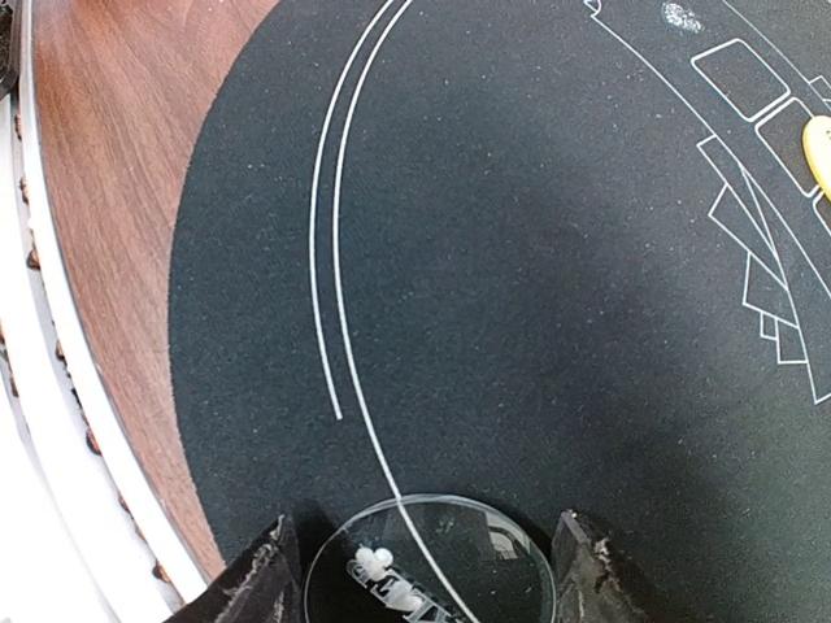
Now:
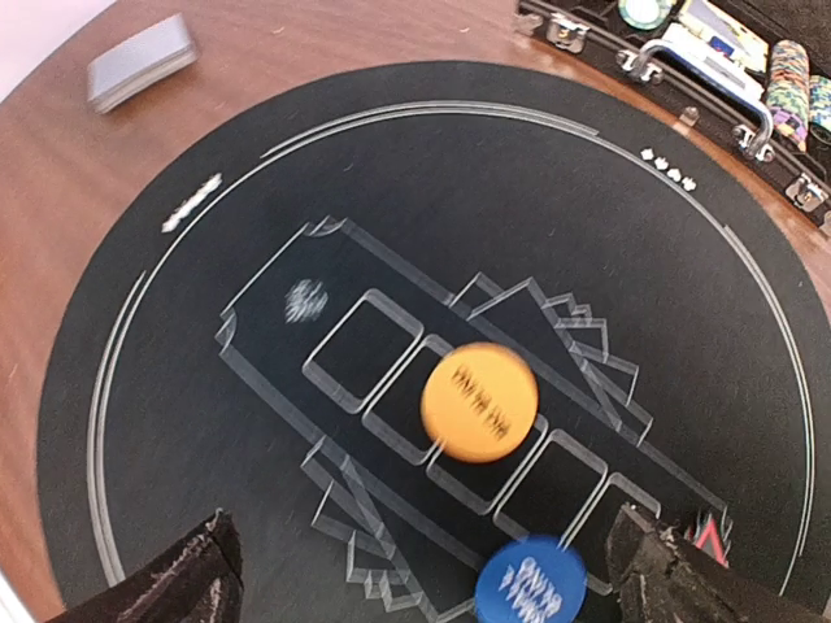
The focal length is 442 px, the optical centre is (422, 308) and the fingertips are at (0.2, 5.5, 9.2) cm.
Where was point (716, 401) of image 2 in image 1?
out of view
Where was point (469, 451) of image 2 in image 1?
out of view
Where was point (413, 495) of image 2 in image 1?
[803, 227]
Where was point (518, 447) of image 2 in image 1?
out of view
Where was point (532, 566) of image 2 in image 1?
out of view
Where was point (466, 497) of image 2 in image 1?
out of view
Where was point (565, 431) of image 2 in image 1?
out of view
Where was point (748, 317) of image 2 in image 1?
out of view
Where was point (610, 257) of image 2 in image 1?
out of view
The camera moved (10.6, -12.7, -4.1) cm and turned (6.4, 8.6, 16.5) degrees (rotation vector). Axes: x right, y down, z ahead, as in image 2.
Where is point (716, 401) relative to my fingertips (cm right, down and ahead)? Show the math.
Match in image 1: out of view, so can't triangulate
Depth by eye ~ 18.8 cm
Right of the camera ~ 15.1 cm
Down from the camera ~ 4.8 cm
Offset = (right, down, depth) - fingertips = (15.1, 4.8, 18.8) - (0.2, 5.5, 9.2) = (14.9, -0.7, 9.6) cm
Between the fingers? no
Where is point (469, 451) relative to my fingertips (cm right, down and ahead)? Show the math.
Match in image 1: out of view, so can't triangulate
Depth by eye ~ 17.8 cm
Right of the camera ~ 2.0 cm
Down from the camera ~ 6.0 cm
Offset = (right, down, depth) - fingertips = (2.0, 6.0, 17.8) - (0.2, 5.5, 9.2) = (1.8, 0.5, 8.6) cm
Between the fingers? no
